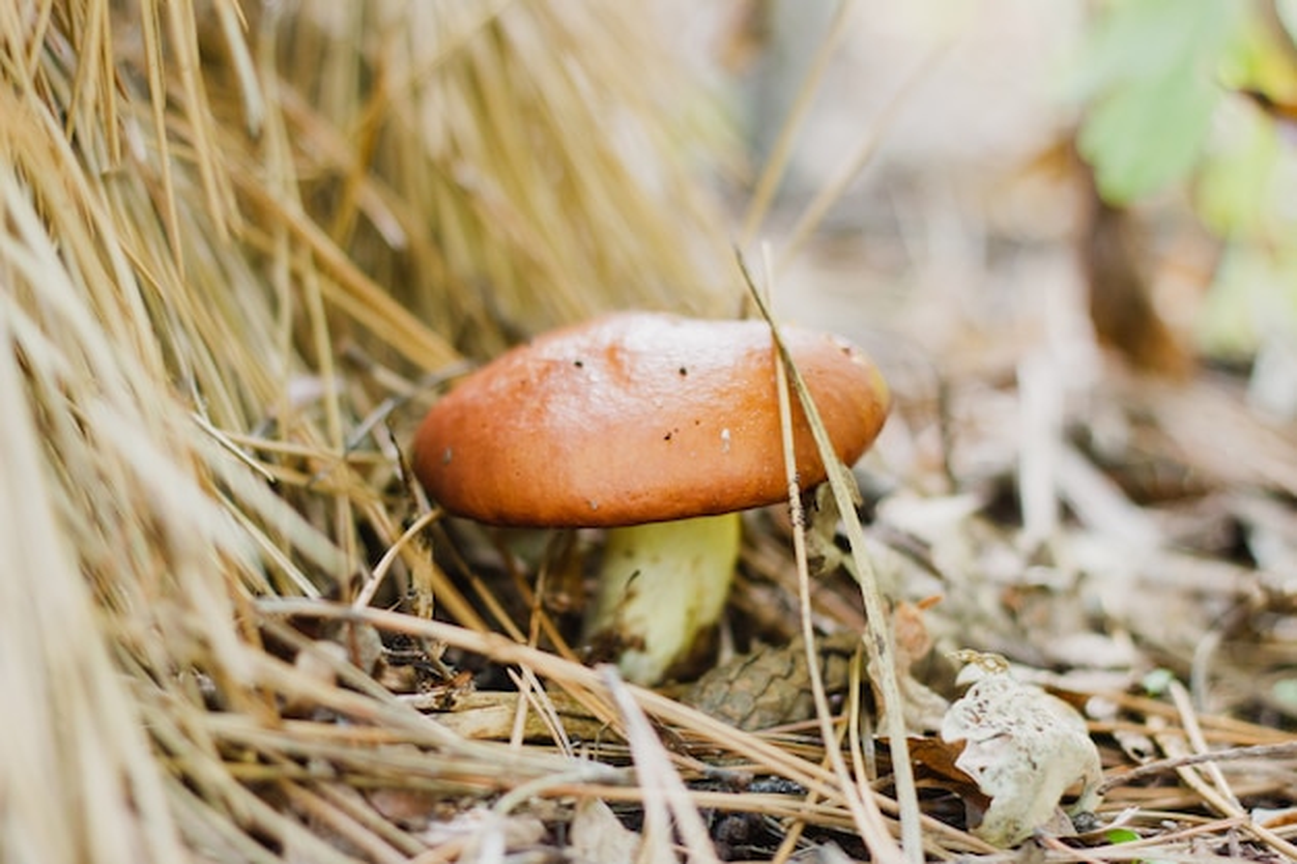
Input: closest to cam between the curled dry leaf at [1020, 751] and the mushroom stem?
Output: The curled dry leaf is closer to the camera.
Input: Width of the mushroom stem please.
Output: 0.023 metres or so.
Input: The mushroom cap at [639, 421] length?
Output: around 0.075 metres
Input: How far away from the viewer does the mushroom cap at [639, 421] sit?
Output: The mushroom cap at [639, 421] sits about 0.218 metres away.
